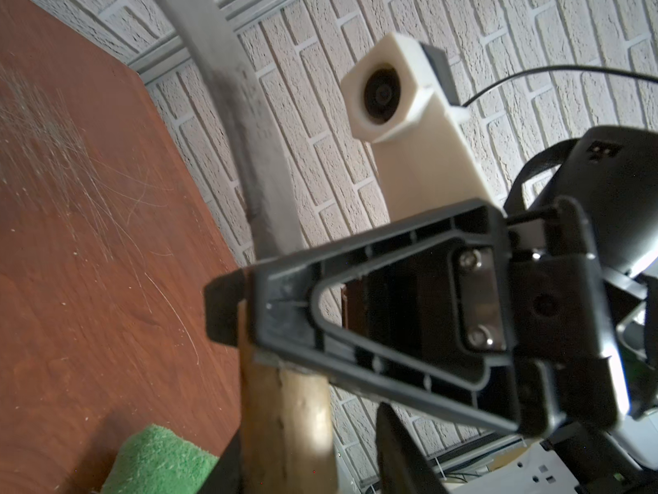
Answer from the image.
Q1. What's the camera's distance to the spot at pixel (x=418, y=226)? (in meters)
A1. 0.078 m

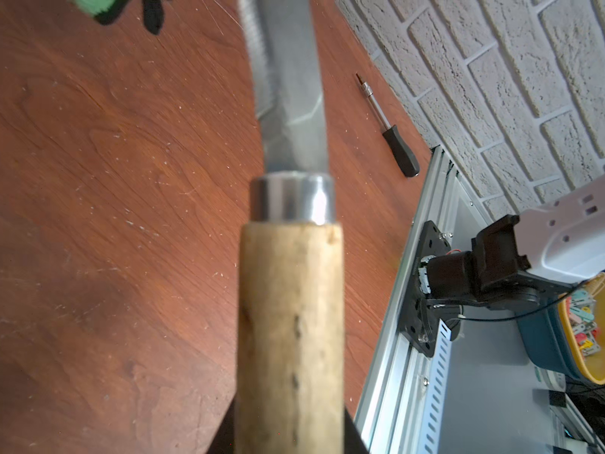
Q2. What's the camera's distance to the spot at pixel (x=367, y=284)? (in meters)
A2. 0.321 m

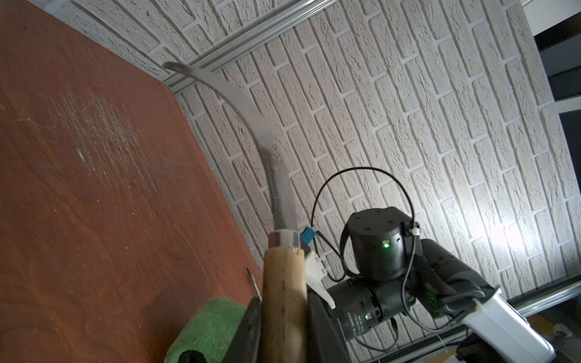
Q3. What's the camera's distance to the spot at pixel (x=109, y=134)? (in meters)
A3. 0.284 m

